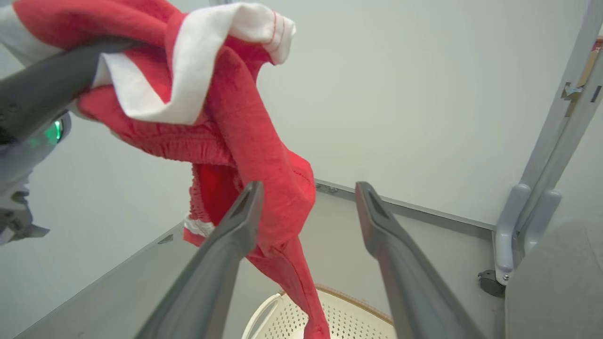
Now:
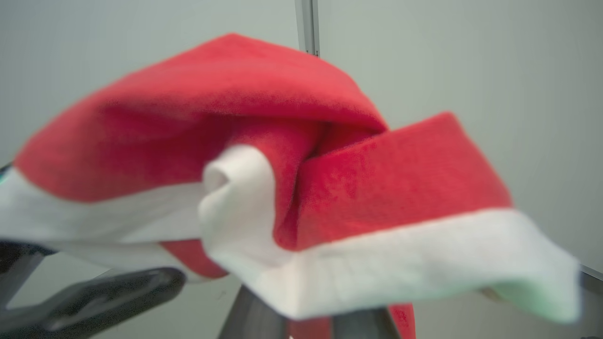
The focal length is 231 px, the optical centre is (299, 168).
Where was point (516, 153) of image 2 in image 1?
[418, 138]
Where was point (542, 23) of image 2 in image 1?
[417, 38]
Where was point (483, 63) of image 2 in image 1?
[383, 72]
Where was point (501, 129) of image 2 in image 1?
[404, 121]
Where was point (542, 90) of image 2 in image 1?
[426, 88]
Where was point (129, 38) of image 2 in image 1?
hidden
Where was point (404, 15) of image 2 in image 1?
[319, 37]
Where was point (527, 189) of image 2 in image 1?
[431, 165]
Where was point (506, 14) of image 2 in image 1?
[392, 33]
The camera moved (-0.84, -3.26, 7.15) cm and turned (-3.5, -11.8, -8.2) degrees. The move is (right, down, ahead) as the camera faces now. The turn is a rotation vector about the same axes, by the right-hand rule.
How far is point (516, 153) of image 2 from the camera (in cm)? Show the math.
In image 1: (418, 138)
Lens distortion: too large to triangulate
Depth ≈ 52.6 cm
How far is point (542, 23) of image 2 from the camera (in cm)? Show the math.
In image 1: (417, 38)
Lens distortion: too large to triangulate
Depth ≈ 41.1 cm
